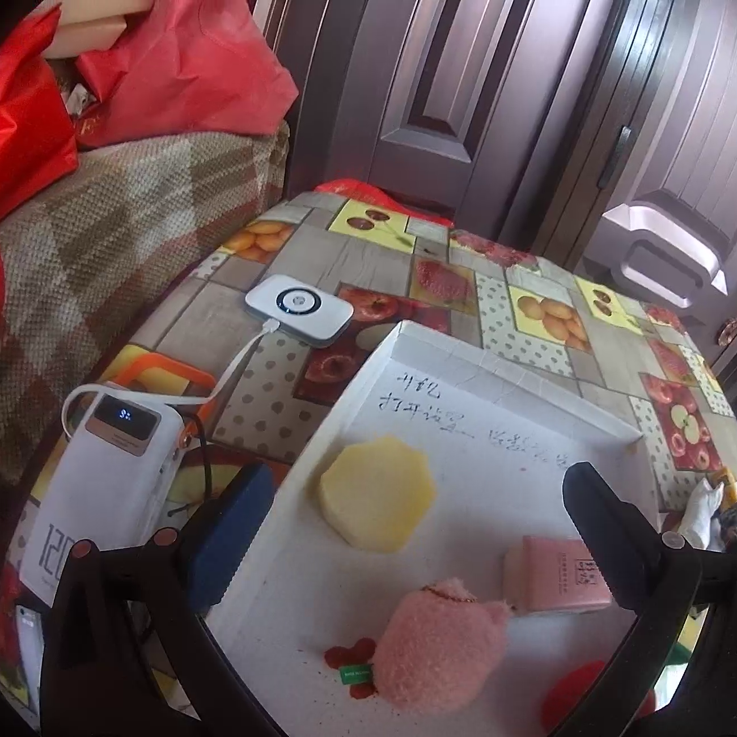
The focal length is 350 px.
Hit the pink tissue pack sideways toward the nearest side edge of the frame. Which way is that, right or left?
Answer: right
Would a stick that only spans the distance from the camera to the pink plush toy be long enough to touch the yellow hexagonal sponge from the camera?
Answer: no
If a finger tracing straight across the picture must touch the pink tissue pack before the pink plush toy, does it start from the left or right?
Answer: right
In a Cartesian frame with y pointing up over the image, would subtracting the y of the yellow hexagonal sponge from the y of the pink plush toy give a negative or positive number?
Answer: negative
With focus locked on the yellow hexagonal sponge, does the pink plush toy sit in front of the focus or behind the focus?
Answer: in front of the focus
